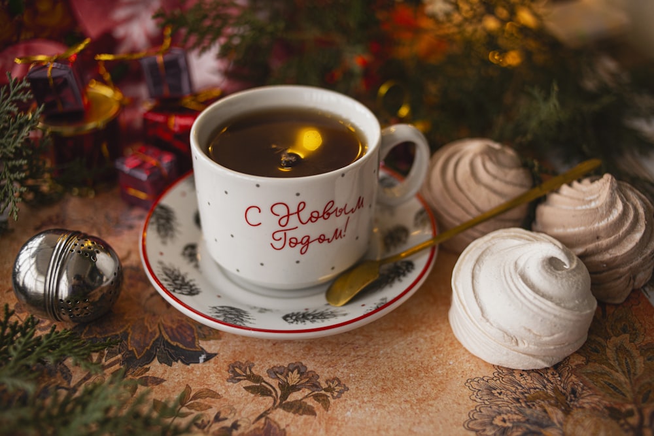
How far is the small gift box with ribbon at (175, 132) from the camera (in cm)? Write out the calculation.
Edges: (218, 87), (180, 168)
True size ≈ 5.1 cm
Size in the image = √((218 − 180)² + (168 − 87)²) = 89 px
Focal length ≈ 680 px
Distance from the camera = focal length × true size ÷ size in the image = 680 × 5.1 ÷ 89 = 39.0 cm
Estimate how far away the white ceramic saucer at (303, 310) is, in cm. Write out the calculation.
Edges: (139, 235), (434, 265)
True size ≈ 14.1 cm
Size in the image = √((434 − 139)² + (265 − 235)²) = 297 px
Distance from the camera = focal length × true size ÷ size in the image = 680 × 14.1 ÷ 297 = 32.3 cm
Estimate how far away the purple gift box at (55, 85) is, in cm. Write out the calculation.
Edges: (30, 87), (82, 87)
True size ≈ 2.6 cm
Size in the image = 82 − 30 = 52 px
Distance from the camera = focal length × true size ÷ size in the image = 680 × 2.6 ÷ 52 = 34.0 cm
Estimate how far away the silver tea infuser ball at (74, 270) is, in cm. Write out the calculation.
Edges: (11, 275), (122, 275)
True size ≈ 4.8 cm
Size in the image = 122 − 11 = 111 px
Distance from the camera = focal length × true size ÷ size in the image = 680 × 4.8 ÷ 111 = 29.4 cm
